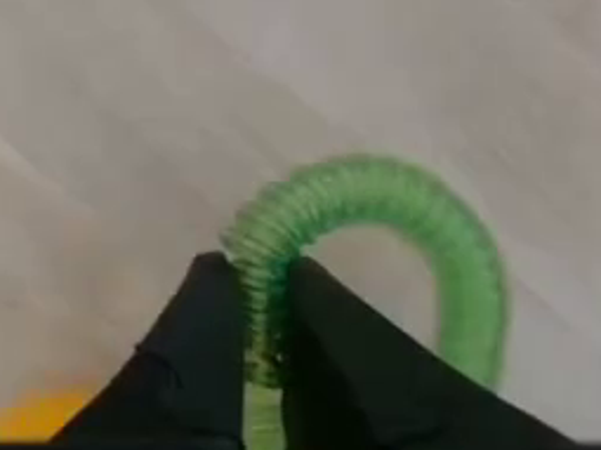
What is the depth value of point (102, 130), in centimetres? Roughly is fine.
Roughly 15 centimetres from the viewpoint.
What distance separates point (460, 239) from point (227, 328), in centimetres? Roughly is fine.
About 9 centimetres apart.
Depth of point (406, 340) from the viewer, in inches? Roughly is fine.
Point (406, 340) sits about 3 inches away.
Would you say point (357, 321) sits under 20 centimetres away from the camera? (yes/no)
Yes
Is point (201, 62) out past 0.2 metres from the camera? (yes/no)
No
